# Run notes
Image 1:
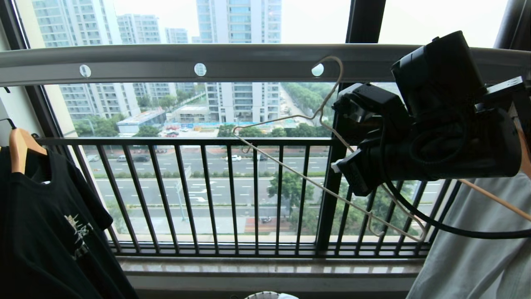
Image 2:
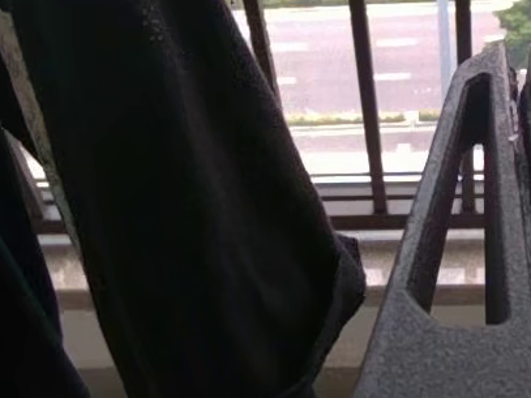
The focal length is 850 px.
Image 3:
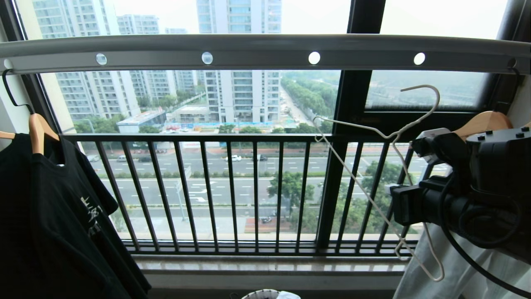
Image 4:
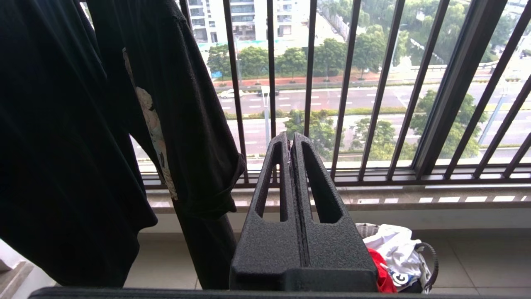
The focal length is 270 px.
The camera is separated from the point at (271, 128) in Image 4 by 104 centimetres.
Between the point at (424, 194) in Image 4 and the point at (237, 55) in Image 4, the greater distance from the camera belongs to the point at (424, 194) in Image 4.
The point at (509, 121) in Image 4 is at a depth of 100 centimetres.
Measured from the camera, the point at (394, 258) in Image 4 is 88 centimetres away.
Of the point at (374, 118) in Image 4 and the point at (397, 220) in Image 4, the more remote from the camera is the point at (397, 220) in Image 4.
